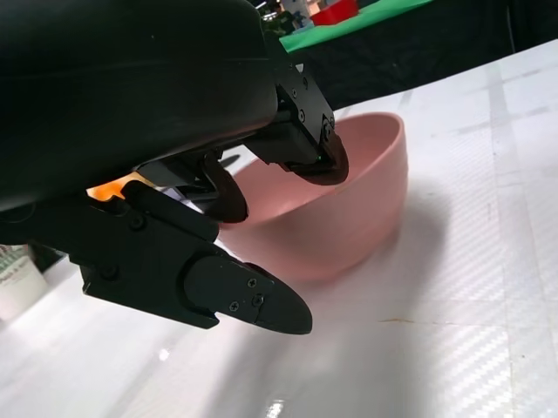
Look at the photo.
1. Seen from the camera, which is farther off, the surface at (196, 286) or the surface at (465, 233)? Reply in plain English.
That's the surface at (465, 233).
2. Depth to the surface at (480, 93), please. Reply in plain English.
323 mm, roughly.
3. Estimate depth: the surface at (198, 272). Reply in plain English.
Looks like 97 mm.
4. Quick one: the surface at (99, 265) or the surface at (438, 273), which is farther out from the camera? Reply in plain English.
I'd go with the surface at (438, 273).
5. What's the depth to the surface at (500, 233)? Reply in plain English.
Somewhere near 159 mm.
